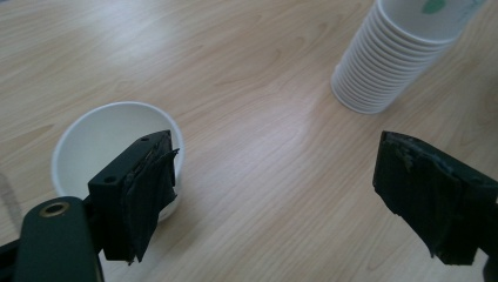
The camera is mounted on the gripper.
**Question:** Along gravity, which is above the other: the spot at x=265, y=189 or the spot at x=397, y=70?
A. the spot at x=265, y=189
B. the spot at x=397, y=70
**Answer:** B

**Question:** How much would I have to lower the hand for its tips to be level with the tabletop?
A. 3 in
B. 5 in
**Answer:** B

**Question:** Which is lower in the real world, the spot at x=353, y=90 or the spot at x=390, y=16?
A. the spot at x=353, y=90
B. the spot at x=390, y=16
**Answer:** A

